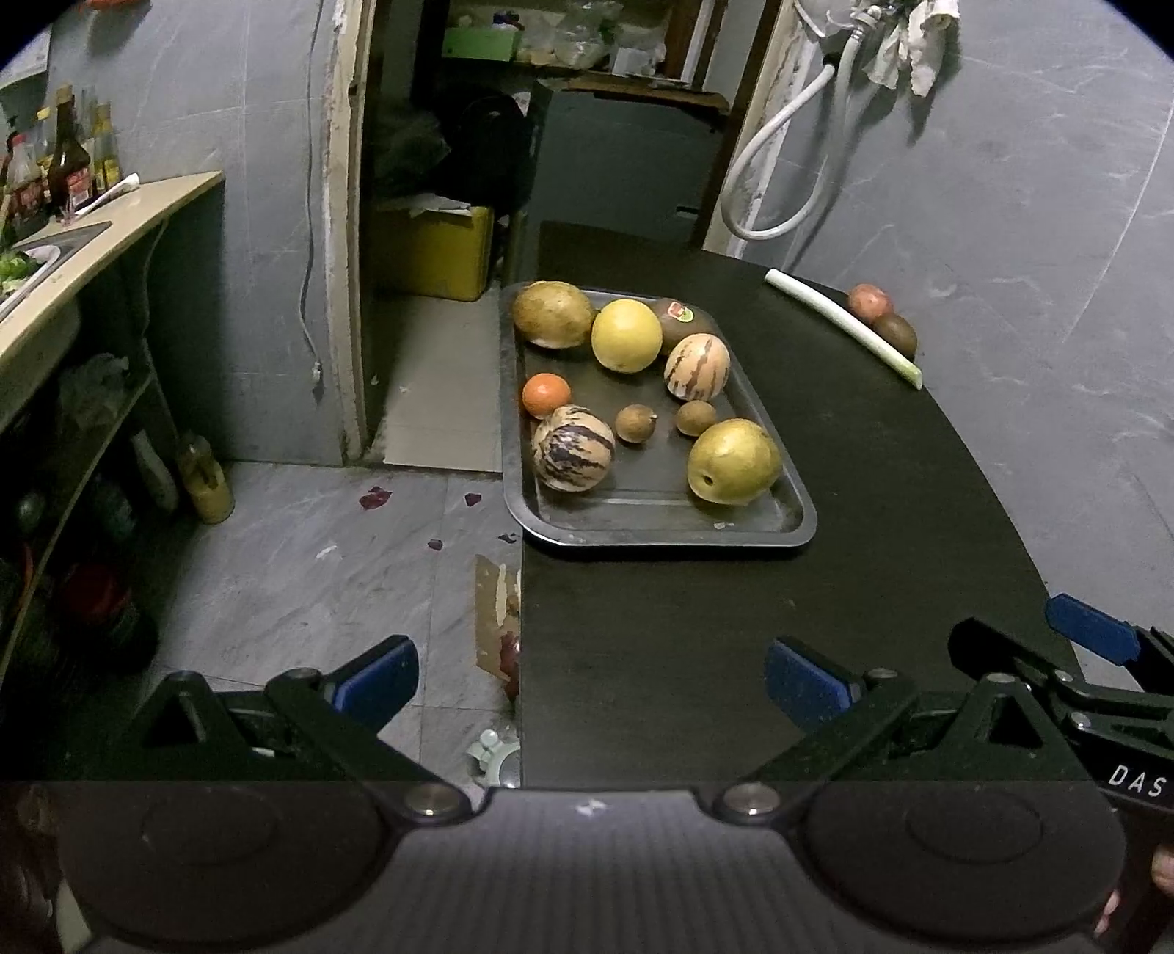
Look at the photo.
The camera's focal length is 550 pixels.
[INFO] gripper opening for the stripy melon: 5 cm.
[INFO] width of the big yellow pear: 6 cm.
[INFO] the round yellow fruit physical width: 6 cm.
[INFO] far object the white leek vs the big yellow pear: The white leek.
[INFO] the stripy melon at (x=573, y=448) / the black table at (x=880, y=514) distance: 26 cm.
